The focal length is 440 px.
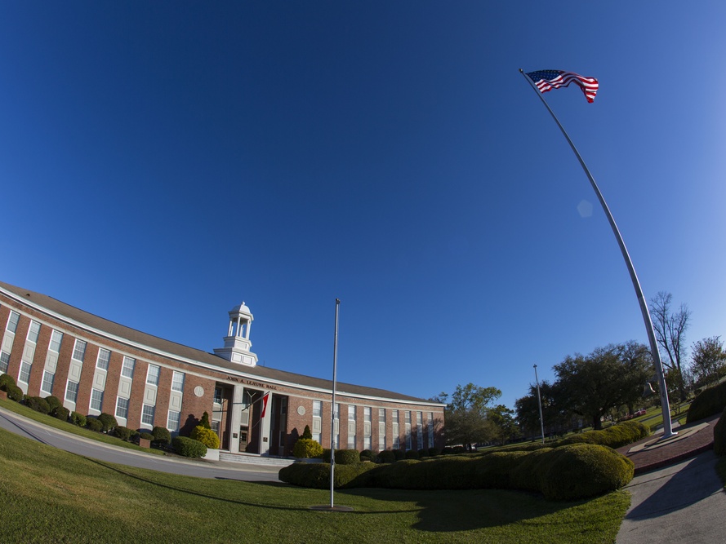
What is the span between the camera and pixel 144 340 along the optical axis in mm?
42591

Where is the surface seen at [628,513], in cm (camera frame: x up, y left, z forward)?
(-460, -505, 831)

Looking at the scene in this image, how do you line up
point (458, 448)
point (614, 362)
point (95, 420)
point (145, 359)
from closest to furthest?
point (95, 420)
point (145, 359)
point (614, 362)
point (458, 448)

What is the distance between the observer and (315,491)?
16.4 m

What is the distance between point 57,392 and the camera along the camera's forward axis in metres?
33.7

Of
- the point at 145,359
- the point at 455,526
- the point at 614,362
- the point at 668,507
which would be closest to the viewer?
the point at 668,507

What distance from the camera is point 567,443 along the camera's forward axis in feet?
54.8

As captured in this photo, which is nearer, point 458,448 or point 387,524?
point 387,524

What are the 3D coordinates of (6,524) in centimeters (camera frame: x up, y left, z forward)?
(-375, 528, 644)

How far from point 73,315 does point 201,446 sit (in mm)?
16792

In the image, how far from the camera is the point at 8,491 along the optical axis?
25.6 ft

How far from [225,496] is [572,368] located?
46710 mm

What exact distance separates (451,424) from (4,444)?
67.7 m

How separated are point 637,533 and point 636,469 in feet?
16.1

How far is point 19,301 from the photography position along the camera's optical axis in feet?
109

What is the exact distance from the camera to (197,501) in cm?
1123

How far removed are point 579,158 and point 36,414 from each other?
32881mm

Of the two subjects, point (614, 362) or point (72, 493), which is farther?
point (614, 362)

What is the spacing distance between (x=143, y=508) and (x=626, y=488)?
10.8 meters

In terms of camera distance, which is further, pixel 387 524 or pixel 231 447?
pixel 231 447

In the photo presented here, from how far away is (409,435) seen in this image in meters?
63.2

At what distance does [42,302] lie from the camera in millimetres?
36389

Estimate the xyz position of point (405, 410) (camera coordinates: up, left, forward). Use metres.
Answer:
(-20.54, -6.27, 64.45)
